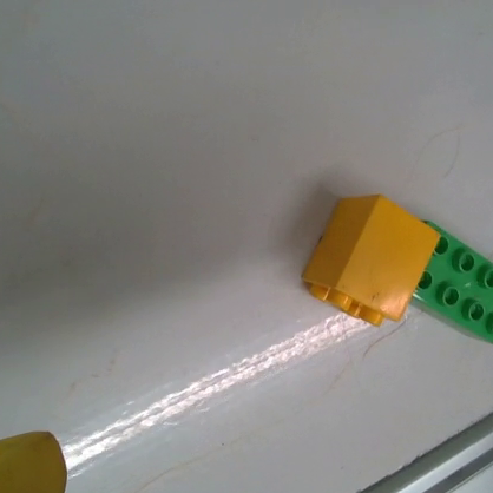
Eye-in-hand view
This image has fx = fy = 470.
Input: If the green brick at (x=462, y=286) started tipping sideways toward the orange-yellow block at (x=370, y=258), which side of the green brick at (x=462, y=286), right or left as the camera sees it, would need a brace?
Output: Left.
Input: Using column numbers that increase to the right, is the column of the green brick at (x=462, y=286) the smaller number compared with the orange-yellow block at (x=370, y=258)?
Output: No.
